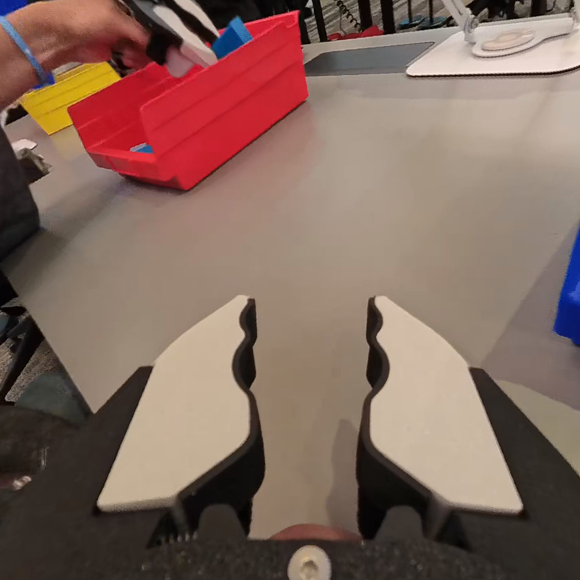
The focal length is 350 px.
What's the range from the camera to the bench at pixel (x=348, y=202)? Roughly is fine. Answer in a sentence.
I'd say 343mm.

What's the range from the camera to the surface at (x=344, y=478)? Roughly is fine. Answer in a sentence.
I'd say 165mm.

What's the range from the camera to the surface at (x=343, y=274)? Roughly is fine. Answer in a sentence.
I'd say 273mm.

What's the range from the camera to the surface at (x=346, y=138)? Roughly is fine. Answer in a sentence.
I'd say 446mm.

What's the range from the camera to the surface at (x=84, y=252)? Roughly is fine. Answer in a sentence.
I'd say 449mm.

What's the range from the camera to the surface at (x=210, y=190)? Roughly is fine. Answer in a sentence.
I'd say 465mm.

